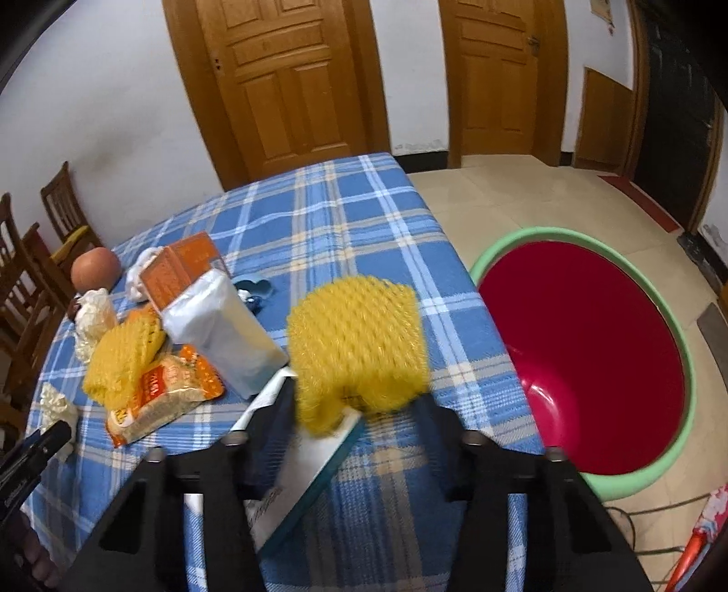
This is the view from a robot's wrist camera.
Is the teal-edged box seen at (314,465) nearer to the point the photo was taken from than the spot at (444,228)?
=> Yes.
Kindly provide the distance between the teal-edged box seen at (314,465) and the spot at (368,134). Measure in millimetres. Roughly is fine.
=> 1701mm.
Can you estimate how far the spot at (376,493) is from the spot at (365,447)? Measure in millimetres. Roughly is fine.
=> 24mm.
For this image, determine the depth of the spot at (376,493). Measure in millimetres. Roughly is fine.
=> 108mm.
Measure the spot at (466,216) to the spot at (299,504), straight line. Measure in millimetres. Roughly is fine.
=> 1307mm.
